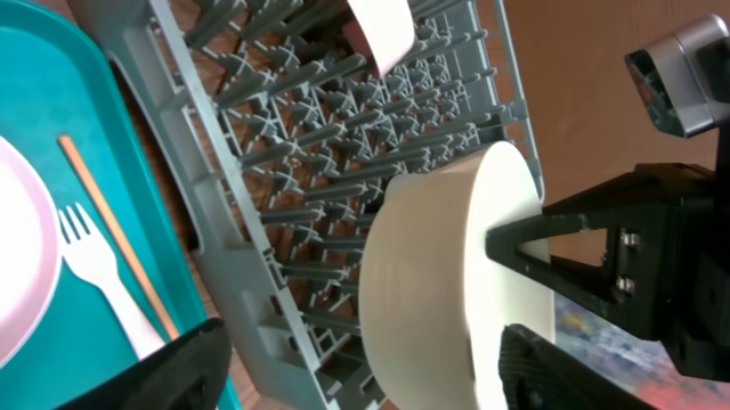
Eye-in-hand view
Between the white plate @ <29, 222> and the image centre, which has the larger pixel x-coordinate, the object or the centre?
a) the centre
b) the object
a
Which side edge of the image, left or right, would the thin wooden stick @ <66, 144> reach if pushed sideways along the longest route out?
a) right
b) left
a
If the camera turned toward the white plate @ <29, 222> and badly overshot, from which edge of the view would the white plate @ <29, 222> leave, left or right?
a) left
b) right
b
